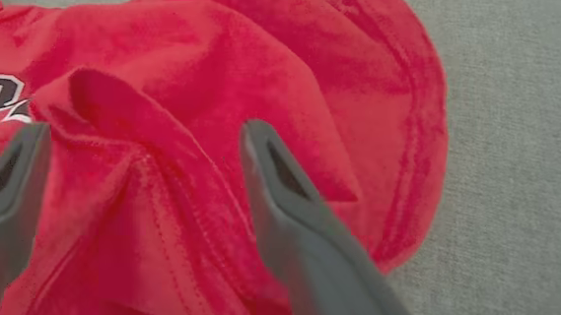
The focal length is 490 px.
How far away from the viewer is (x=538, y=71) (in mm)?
252

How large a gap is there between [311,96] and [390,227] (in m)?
0.051

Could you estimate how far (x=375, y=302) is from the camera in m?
0.076

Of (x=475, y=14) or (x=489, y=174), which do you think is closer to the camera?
(x=489, y=174)

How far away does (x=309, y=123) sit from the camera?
7.11 inches

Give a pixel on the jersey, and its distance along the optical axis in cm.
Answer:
[172,46], 19.0 cm

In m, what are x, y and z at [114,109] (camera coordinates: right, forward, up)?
(-0.056, 0.161, 0.016)

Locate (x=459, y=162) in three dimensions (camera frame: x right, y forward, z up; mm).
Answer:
(67, 210, -1)

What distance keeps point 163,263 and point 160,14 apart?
0.101 metres

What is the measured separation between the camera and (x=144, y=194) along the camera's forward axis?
156 millimetres

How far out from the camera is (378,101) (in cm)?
21.2

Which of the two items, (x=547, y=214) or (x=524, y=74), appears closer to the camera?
(x=547, y=214)

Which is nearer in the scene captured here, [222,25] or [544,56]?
[222,25]

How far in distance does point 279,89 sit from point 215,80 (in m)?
0.025

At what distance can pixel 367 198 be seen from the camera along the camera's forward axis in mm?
187

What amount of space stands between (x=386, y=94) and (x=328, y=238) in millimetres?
140

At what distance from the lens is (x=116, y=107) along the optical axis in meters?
0.161

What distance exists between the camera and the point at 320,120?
0.595 ft
